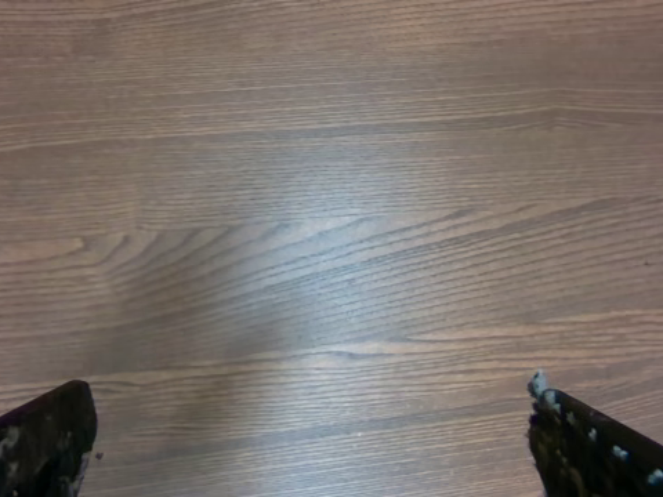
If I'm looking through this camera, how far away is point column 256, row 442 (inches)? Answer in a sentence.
Relative to the camera, point column 256, row 442 sits at a depth of 15.9 in.

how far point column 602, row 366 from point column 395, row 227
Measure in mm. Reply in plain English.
Straight-line distance, point column 602, row 366 to point column 395, row 227: 260 mm.

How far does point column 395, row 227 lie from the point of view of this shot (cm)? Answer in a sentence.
Point column 395, row 227 lies at roughly 44.6 cm from the camera.

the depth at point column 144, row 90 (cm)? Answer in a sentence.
From where the picture was taken, point column 144, row 90 is about 41.9 cm away.

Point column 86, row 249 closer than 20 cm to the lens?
no

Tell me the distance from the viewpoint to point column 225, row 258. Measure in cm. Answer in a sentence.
The distance from the camera to point column 225, row 258 is 41.6 cm.

